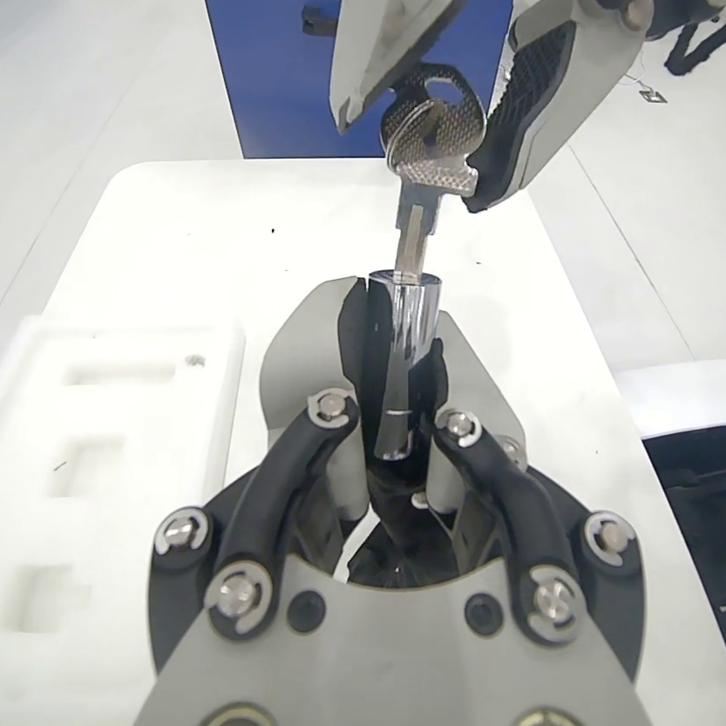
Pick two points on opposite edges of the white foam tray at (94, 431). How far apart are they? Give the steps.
True size ≈ 28.8 cm
Edge pixels: (1, 711), (134, 329)
Apparent size = √((134 - 1)² + (711 - 329)²) = 404 px
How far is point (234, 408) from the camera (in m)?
0.38
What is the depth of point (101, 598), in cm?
26.3
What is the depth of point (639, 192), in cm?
167.1
